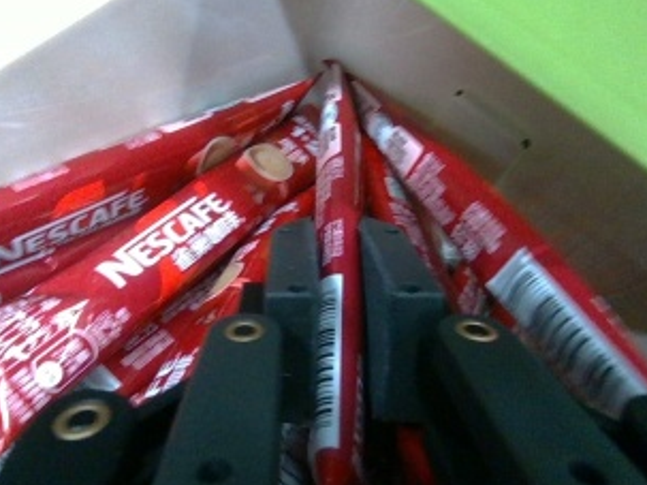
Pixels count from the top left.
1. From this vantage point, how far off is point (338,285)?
I'd say 3.6 inches.
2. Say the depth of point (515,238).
Maybe 3.1 inches.
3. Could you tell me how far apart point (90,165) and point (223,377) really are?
About 2.7 inches apart.
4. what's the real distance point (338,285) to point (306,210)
~1.8 inches
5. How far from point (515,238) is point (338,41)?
3.7 inches or so.
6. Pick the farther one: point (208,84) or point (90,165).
Point (208,84) is the farther one.
